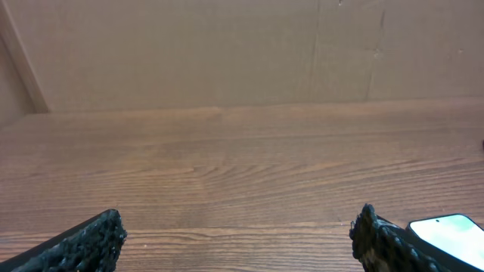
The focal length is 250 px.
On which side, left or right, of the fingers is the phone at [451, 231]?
From what I can see, right.
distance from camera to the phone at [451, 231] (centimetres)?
Somewhere near 27cm.
